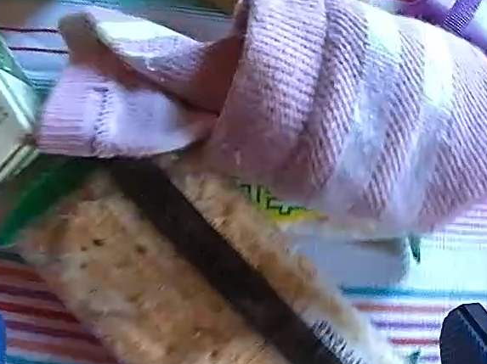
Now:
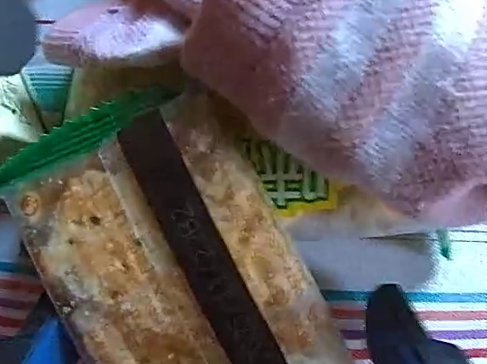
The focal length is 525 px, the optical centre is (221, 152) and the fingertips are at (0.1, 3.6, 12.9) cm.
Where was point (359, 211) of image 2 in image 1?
[350, 223]
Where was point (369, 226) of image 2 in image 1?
[354, 233]
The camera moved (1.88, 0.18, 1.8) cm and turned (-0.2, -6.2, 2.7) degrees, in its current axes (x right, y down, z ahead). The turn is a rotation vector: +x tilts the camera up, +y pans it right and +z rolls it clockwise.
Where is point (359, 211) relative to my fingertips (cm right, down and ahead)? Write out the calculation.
Match in image 1: (350, 223)
Lens distortion: small
With the camera's turn undone = (350, 223) rotated by (0.2, 6.2, -2.7) degrees = (415, 216)
Disparity in x = 415 − 359 = 56 px
Pixels from centre = 415 − 221 = 194 px
Depth = (focal length × move right − pixels from centre × move ahead) ÷ disparity = (525 × 1.88 − 194 × 1.8) ÷ 56 = (987 − 349.2) ÷ 56 = 637.8 ÷ 56 = 11.4 cm
Right of the camera = (x − centre x) × depth ÷ focal length = (359 − 221) × 11.4 ÷ 525 = 3.0 cm
Down from the camera = (y − centre y) × depth ÷ focal length = (211 − 152) × 11.4 ÷ 525 = 1.3 cm
Offset = (right, down, depth) − fingertips = (3.0, 1.3, 11.4) − (0.1, 3.6, 12.9) = (2.9, -2.3, -1.5) cm
If I closed now, would that point be between the fingertips? no
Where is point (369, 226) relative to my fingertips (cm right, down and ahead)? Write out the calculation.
Match in image 1: (354, 233)
Lens distortion: small
With the camera's turn undone = (354, 233) rotated by (0.2, 6.2, -2.7) degrees = (420, 226)
Disparity in x = 420 − 369 = 51 px
Pixels from centre = 420 − 221 = 199 px
Depth = (focal length × move right − pixels from centre × move ahead) ÷ disparity = (525 × 1.88 − 199 × 1.8) ÷ 51 = (987 − 358.2) ÷ 51 = 628.8 ÷ 51 = 12.3 cm
Right of the camera = (x − centre x) × depth ÷ focal length = (369 − 221) × 12.3 ÷ 525 = 3.5 cm
Down from the camera = (y − centre y) × depth ÷ focal length = (226 − 152) × 12.3 ÷ 525 = 1.7 cm
Offset = (right, down, depth) − fingertips = (3.5, 1.7, 12.3) − (0.1, 3.6, 12.9) = (3.4, -1.9, -0.6) cm
If I closed now, would that point be between the fingertips? no
